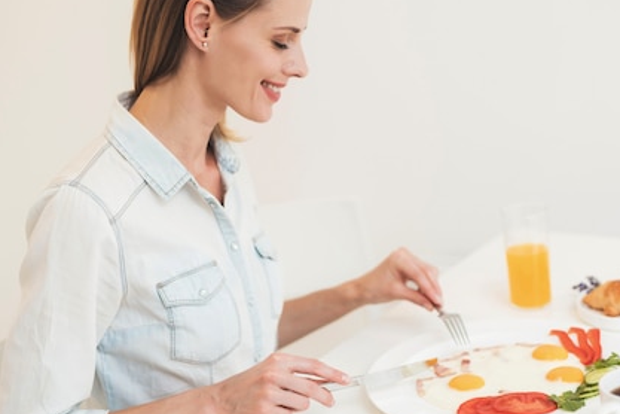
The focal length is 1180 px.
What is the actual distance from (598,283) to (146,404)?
0.61 metres

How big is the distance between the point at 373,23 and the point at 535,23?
35 cm

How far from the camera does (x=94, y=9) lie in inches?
108

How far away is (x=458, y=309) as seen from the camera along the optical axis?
1555 mm

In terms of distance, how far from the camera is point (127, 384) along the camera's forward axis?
1.40 meters

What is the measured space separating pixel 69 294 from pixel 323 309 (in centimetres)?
49

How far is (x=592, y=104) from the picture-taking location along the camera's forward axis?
89.0 inches

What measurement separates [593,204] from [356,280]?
863 mm

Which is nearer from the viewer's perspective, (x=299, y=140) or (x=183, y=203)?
(x=183, y=203)

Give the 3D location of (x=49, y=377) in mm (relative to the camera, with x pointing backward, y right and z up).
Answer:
(-1240, -272, -178)

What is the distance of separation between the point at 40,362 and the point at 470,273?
0.69 meters

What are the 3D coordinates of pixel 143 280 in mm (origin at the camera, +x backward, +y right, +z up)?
(-1335, -188, -83)

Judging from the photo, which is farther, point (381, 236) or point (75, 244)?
point (381, 236)

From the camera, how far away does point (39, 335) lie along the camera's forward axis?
125 centimetres

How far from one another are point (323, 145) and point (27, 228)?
1275 mm

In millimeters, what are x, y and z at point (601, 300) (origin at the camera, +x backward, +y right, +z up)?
(-1434, 355, -113)

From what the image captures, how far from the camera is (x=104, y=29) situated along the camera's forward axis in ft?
9.04

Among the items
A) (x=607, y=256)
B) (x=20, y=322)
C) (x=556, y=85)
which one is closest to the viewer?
(x=20, y=322)

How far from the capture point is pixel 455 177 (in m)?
2.45

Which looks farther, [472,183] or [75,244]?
[472,183]

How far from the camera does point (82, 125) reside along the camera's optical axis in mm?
2853

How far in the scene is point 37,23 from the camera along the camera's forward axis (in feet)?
9.28

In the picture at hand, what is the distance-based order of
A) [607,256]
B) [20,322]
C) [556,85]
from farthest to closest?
[556,85] > [607,256] > [20,322]
